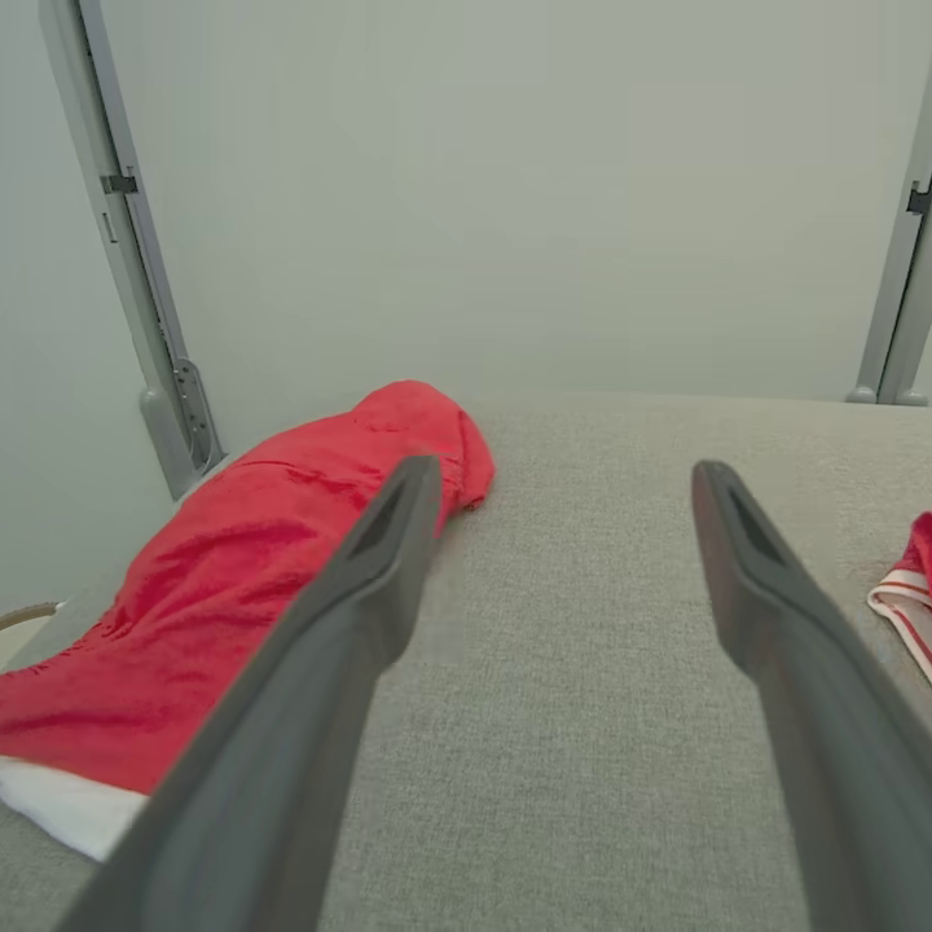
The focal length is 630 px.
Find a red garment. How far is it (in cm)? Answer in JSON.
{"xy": [95, 713], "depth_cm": 22.3}
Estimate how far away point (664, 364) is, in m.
0.87
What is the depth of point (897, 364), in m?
0.84
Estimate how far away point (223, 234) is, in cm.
83.8
